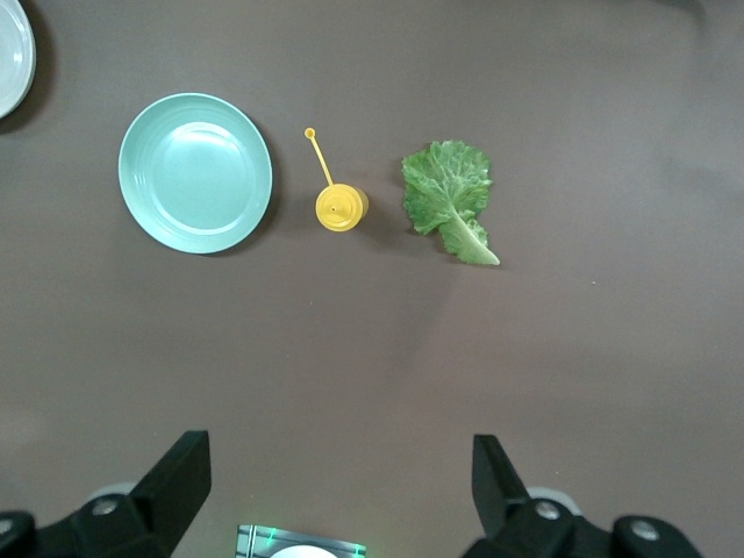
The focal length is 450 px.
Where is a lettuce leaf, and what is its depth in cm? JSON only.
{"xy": [449, 197], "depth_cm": 56.5}
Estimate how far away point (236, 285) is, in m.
0.616
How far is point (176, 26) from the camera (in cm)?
56.0
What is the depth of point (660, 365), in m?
0.613
